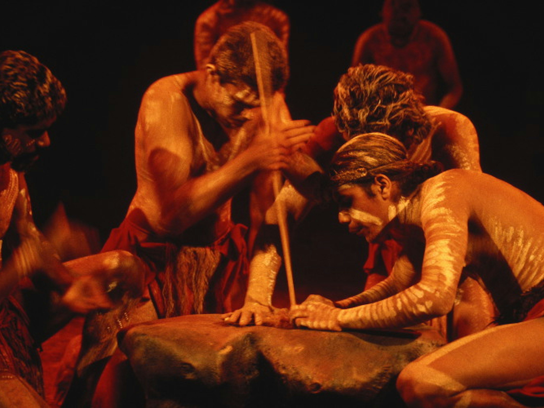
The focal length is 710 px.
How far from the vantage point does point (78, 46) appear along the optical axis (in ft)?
18.3

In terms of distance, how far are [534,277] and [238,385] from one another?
1.21 m

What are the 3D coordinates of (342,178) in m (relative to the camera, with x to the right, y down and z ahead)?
(0.29, -0.11, 2.86)

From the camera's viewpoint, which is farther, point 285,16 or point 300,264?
point 300,264

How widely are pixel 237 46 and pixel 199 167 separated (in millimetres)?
649

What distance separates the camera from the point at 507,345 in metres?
2.44

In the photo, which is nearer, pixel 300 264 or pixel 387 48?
pixel 387 48

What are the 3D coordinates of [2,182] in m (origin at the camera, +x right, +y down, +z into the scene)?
(-1.08, -0.09, 2.84)

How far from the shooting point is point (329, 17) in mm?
6180

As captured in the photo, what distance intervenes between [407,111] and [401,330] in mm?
1134

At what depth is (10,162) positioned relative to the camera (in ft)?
9.40

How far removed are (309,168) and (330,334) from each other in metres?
1.06

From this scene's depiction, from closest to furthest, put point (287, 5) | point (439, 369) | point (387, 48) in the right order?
point (439, 369) → point (387, 48) → point (287, 5)

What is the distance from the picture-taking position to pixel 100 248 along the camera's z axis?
604 cm

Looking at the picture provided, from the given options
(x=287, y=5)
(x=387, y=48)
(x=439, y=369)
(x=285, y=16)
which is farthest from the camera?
(x=287, y=5)

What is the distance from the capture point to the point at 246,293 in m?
3.17

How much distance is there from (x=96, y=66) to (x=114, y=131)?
57 cm

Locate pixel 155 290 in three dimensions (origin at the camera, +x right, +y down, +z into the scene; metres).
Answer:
(-0.58, 0.43, 3.52)

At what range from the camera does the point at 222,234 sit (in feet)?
12.3

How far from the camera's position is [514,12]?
19.3ft

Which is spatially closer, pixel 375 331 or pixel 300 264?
pixel 375 331

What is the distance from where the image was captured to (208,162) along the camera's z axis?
12.1 ft

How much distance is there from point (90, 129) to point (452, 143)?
3.34 metres
